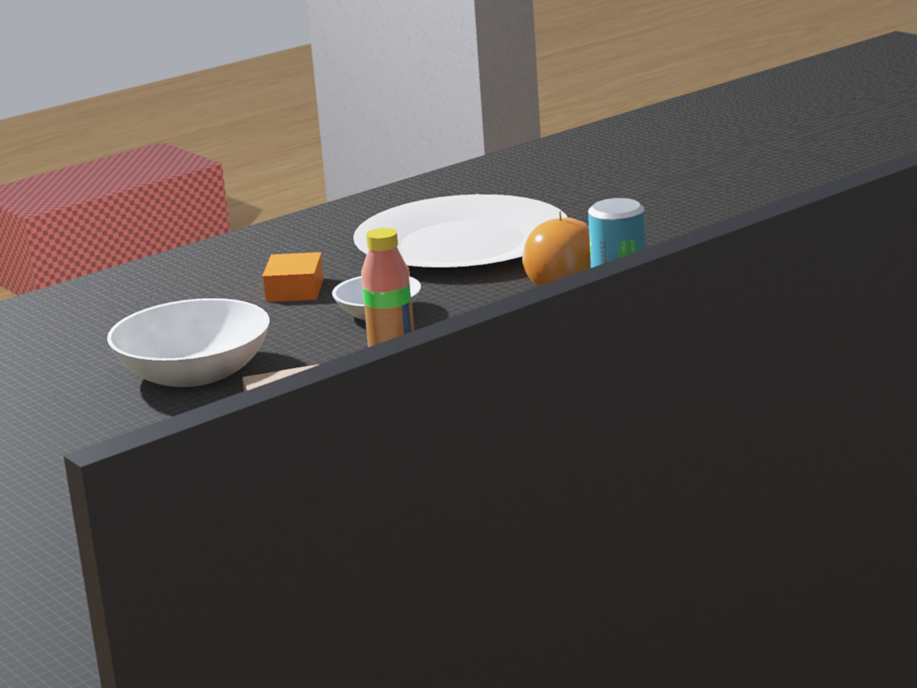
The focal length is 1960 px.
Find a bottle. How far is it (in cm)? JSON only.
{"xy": [386, 288], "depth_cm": 186.3}
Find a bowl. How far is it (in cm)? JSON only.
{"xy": [189, 339], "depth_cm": 195.6}
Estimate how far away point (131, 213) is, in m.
4.880
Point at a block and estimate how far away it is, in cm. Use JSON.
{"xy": [293, 277], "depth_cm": 206.5}
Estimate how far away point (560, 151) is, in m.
2.503
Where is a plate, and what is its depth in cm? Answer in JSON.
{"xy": [461, 228], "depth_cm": 223.9}
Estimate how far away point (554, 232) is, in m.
2.001
